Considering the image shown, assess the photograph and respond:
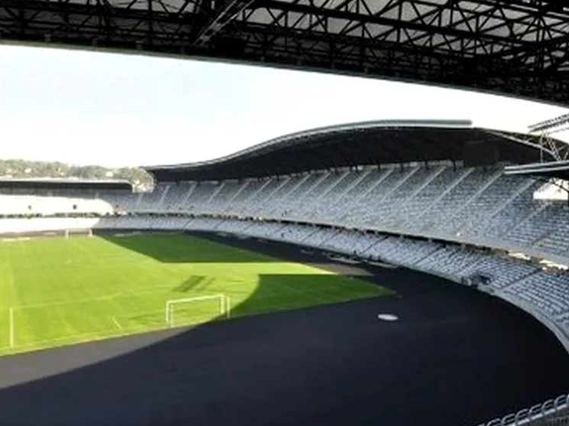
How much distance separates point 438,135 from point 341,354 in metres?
33.4

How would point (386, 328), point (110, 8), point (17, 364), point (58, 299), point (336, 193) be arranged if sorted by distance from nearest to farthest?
point (110, 8) < point (17, 364) < point (386, 328) < point (58, 299) < point (336, 193)

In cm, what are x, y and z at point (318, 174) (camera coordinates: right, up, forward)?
(484, 544, 7904)

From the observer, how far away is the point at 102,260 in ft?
171

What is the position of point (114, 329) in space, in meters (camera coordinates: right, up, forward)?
(-8.51, -5.82, 27.66)

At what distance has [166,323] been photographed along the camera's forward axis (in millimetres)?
28658

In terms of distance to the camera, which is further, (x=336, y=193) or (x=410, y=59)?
(x=336, y=193)

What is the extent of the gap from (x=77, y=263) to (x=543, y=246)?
38.2 meters

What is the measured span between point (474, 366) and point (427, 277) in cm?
2119

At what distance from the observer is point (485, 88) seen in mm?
17045

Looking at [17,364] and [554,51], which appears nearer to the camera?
[554,51]

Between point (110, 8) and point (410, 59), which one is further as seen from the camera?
point (410, 59)

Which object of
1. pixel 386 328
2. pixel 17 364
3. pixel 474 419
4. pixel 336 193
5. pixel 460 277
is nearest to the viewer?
pixel 474 419

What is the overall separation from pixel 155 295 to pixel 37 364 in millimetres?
13711

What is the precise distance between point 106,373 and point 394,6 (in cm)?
1672

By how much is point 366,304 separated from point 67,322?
16957 mm

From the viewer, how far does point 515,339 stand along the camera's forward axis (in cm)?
2610

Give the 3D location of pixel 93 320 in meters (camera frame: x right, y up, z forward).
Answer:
(-10.24, -5.73, 29.50)

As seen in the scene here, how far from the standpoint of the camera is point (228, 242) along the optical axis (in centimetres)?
6780

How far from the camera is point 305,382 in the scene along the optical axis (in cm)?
2071

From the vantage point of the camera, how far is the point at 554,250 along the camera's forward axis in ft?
119

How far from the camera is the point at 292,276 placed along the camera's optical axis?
1714 inches

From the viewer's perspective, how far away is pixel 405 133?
53994 millimetres
